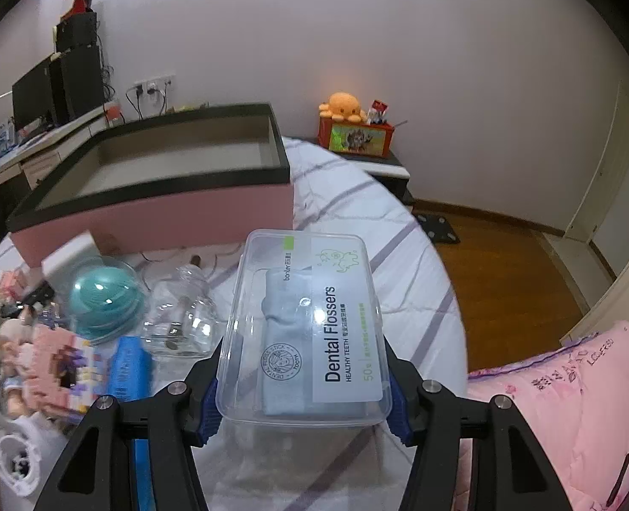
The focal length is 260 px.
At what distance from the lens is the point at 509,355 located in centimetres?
89.2

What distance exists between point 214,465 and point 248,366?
0.197ft

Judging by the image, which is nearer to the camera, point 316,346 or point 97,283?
point 316,346

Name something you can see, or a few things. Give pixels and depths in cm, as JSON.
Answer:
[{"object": "striped bedspread", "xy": [409, 278], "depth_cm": 17.6}, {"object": "pink box", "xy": [159, 218], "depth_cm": 16.0}, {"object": "floss box", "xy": [307, 320], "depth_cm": 9.1}]

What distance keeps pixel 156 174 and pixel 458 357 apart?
1.124 feet

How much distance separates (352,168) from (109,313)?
0.916 ft

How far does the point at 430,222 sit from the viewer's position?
148.9cm

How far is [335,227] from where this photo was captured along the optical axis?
0.209m

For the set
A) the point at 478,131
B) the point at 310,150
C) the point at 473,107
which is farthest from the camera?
the point at 478,131

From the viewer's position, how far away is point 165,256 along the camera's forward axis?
17.2 cm

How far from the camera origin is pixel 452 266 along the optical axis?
1.250m

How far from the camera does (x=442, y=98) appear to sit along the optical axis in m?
1.109

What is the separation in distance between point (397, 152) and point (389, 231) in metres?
1.325

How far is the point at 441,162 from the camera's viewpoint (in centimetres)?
138.2

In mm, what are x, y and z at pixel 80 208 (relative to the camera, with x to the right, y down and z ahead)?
(-171, -38, 133)

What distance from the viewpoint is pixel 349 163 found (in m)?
0.310

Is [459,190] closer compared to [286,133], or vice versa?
[286,133]

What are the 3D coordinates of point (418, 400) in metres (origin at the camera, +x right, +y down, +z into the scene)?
(0.034, 0.045, 0.069)
